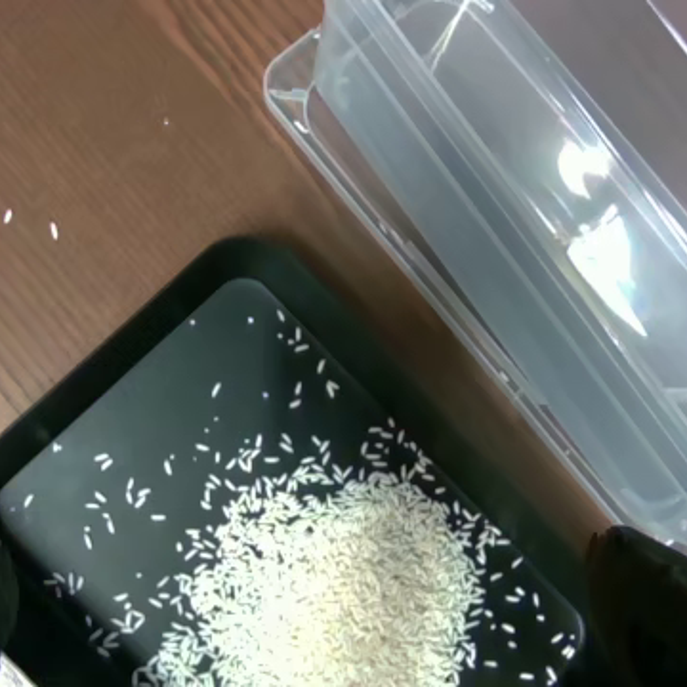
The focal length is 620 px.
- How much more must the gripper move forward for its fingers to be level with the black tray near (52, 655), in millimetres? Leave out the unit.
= 107
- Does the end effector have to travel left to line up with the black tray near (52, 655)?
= Yep.
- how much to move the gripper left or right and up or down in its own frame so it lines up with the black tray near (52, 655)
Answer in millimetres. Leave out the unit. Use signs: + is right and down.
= [-104, 163]
